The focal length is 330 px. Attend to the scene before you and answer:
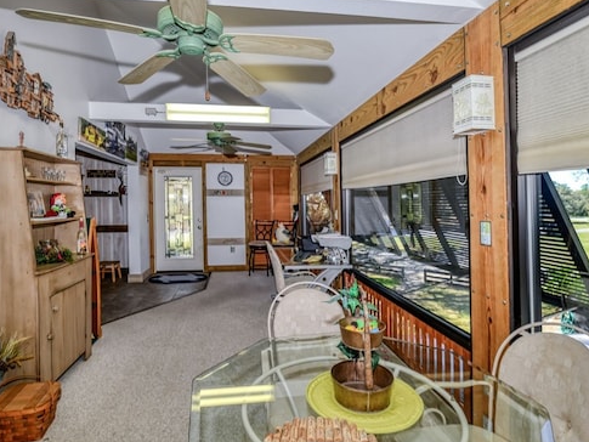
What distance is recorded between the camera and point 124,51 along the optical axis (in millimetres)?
4280

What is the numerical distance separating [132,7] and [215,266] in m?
4.88

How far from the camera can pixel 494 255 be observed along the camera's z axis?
5.71 feet

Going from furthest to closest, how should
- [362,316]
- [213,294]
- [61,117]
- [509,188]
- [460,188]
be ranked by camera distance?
[213,294], [61,117], [460,188], [509,188], [362,316]

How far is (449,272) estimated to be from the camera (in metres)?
2.40

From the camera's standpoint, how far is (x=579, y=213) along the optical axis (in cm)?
147

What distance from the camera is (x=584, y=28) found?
4.21ft

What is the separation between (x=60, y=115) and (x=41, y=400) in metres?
2.60

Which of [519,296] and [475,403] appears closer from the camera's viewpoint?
[475,403]

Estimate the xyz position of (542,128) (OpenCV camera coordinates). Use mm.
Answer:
(1064, -404, 1468)

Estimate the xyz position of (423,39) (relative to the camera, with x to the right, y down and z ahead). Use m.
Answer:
(0.85, -1.21, 2.20)

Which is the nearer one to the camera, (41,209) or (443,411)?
(443,411)

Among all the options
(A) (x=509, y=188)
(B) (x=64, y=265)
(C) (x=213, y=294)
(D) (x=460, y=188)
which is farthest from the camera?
(C) (x=213, y=294)

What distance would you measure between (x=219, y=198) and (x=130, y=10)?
397 cm

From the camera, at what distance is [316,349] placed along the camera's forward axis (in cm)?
185

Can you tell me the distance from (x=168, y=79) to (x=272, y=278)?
3.84 meters

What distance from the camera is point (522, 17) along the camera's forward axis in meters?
1.51

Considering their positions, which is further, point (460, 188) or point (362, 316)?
point (460, 188)

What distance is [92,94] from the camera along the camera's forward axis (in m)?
3.92

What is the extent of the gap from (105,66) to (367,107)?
3404mm

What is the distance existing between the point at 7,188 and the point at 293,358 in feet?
7.40

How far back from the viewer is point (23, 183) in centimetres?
224

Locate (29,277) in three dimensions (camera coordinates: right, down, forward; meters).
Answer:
(-1.86, 0.39, 2.26)
